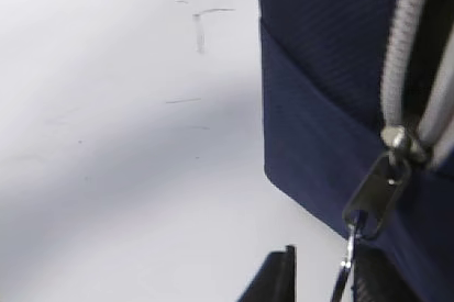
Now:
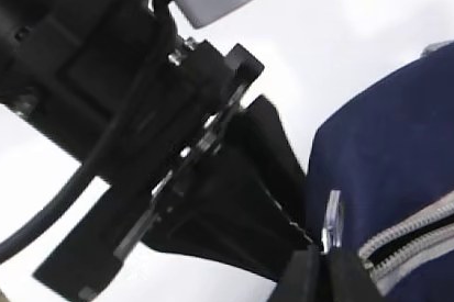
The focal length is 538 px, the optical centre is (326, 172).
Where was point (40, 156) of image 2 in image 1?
out of view
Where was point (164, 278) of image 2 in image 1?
[13, 43]
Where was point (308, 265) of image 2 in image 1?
on the gripper
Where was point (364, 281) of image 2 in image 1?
on the gripper
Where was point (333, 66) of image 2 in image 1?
out of view
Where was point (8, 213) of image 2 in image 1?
out of view
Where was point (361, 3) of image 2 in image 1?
out of view
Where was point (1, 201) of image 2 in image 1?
out of view
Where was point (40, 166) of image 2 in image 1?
out of view
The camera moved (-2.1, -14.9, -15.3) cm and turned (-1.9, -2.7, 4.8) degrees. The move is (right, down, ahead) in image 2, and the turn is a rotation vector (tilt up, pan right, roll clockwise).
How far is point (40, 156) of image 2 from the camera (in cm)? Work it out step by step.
Same point in image 1: out of view, so can't triangulate
Estimated depth ≈ 54.5 cm
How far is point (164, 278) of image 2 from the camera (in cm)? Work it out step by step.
Same point in image 1: (13, 43)
Lens distortion: small
Corrected for the turn = (13, 43) rotated by (1.9, 2.7, -4.8) degrees = (34, 53)
Shift in y = 53 - 278 = -225 px
Pixels from centre = 53 - 172 = -119 px
Depth = (focal length × move down - pixels from centre × move ahead) / shift = (538 × (-14.9) - (-119) × (-15.3)) / (-225) = (-8016.2 - 1820.7) / (-225) = -9836.9 / (-225) = 43.7 cm
